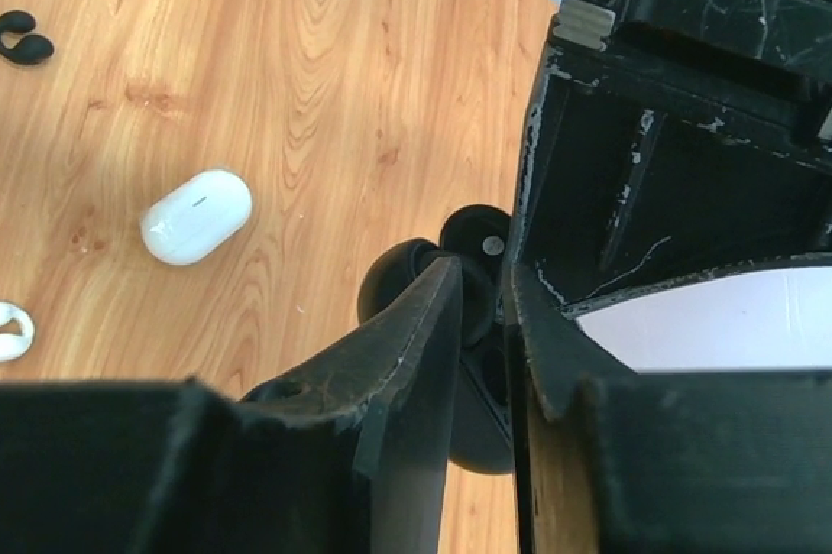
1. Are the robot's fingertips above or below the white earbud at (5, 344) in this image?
Above
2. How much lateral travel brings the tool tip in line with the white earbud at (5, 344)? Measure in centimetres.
23.2 cm left
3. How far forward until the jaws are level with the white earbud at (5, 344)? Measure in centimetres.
Around 5.2 cm
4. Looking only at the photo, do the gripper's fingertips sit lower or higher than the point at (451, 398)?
Higher
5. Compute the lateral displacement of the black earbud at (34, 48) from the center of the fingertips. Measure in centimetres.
23.8 cm left
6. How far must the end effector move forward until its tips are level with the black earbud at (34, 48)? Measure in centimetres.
Around 18.1 cm
